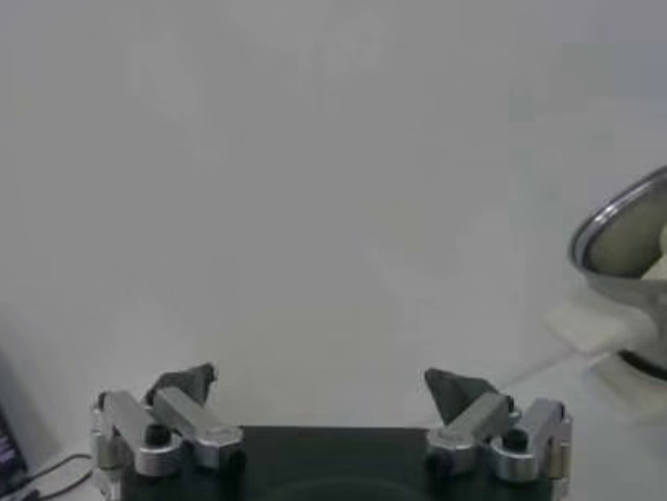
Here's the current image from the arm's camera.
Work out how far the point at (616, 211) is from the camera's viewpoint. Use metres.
0.500 m
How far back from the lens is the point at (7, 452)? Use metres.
0.750 m
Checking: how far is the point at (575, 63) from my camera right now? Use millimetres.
652 mm
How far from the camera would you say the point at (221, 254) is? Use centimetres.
73.0 cm
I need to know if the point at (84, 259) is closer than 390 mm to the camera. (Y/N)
N
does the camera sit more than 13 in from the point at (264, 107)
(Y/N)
Y
